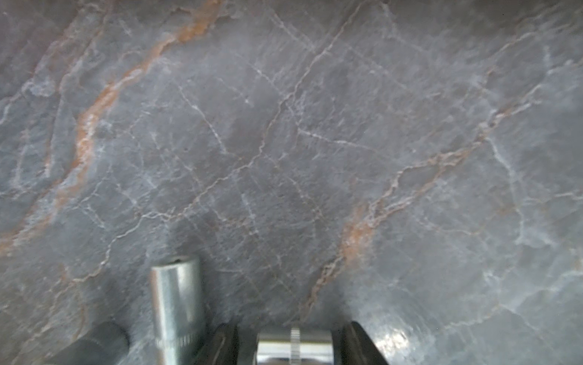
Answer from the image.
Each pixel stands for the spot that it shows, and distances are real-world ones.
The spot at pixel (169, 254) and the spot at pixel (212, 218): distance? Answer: roughly 0.022 metres
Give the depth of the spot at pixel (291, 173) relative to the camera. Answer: roughly 0.098 metres
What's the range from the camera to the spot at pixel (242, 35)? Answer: roughly 0.100 metres
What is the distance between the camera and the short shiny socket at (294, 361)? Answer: roughly 0.081 metres
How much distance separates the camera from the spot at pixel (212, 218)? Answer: roughly 0.098 metres
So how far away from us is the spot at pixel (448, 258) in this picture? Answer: roughly 0.096 metres
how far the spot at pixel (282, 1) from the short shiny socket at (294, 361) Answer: roughly 0.122 metres
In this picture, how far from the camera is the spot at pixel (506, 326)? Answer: roughly 0.095 metres
